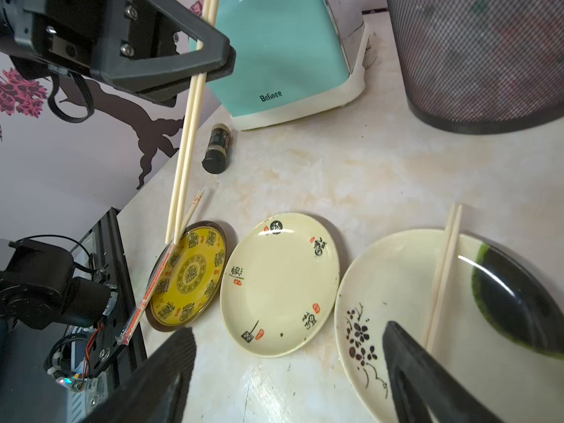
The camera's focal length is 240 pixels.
Prompt: Measure how far the spot at pixel x=206, y=22 and the spot at pixel x=563, y=243 are from each other.
Options: 0.126 metres | 0.195 metres | 0.302 metres
Response: 0.302 metres

Prompt: Say the depth of the spot at pixel x=206, y=22.
Options: 0.147 metres | 0.267 metres
Response: 0.147 metres

Prompt: Farther one, the spot at pixel x=317, y=179 or the spot at pixel x=438, y=109?
Options: the spot at pixel x=438, y=109 | the spot at pixel x=317, y=179
Response: the spot at pixel x=317, y=179

Prompt: What's the depth of the spot at pixel x=414, y=197 in this frame?
Options: 0.119 metres | 0.258 metres
Response: 0.258 metres

